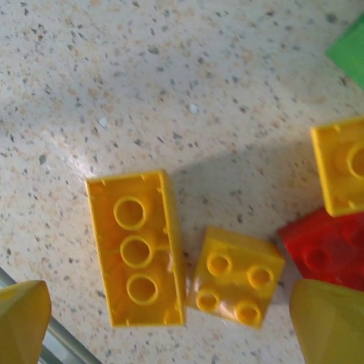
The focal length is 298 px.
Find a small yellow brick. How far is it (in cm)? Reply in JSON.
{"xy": [236, 277], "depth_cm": 11.5}
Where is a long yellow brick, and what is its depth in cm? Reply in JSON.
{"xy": [138, 248], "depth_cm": 12.2}
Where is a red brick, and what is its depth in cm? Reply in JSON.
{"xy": [342, 254], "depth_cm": 10.6}
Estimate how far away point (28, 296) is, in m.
0.080
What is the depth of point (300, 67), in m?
0.118
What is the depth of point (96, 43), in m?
0.131
